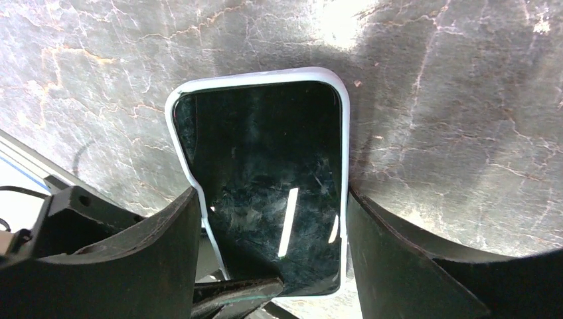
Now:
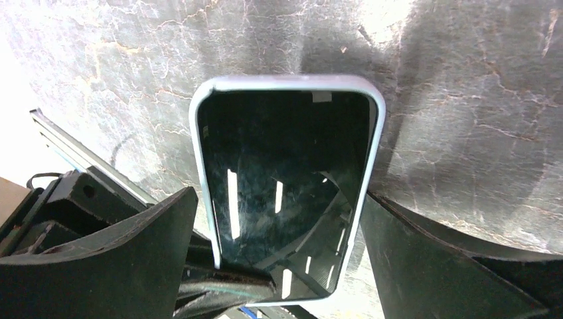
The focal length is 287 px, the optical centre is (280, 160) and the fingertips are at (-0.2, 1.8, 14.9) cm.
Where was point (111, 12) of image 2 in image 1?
[78, 17]
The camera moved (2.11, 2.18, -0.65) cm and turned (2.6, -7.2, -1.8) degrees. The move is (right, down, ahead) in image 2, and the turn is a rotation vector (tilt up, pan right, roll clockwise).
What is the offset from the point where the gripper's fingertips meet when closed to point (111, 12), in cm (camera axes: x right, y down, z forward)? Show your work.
In image 1: (78, 17)
Lens distortion: small
Corrected for the turn = (78, 17) rotated by (-2.6, 7.2, 1.8) degrees = (135, 37)
Parallax in y = 37 − 12 = 25 px
Pixels from centre = 37 − 160 = -123 px
Depth = (focal length × move down − pixels from centre × move ahead) ÷ parallax = (287 × 2.18 − (-123) × (-0.65)) ÷ 25 = (625.66 − 79.95) ÷ 25 = 545.71 ÷ 25 = 21.8 cm
Right of the camera ≈ -13.0 cm
Down from the camera ≈ -11.3 cm
From the fingertips = (right, down, depth) − fingertips = (-13.0, -11.3, 21.8) − (-0.2, 1.8, 14.9) = (-12.8, -13.1, 6.9) cm
If I closed now, would that point be between the fingertips? no
